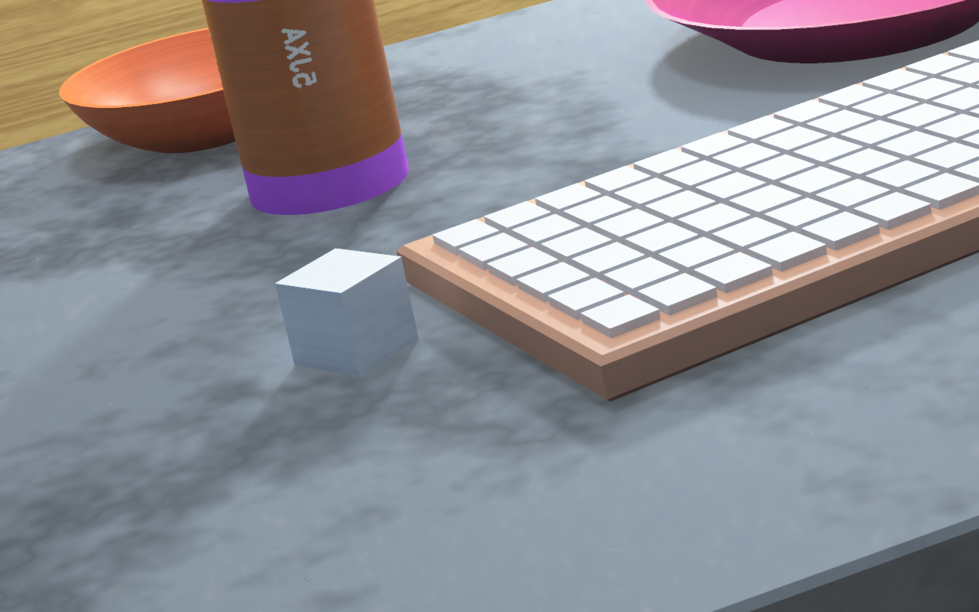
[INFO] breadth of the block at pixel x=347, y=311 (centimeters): 4
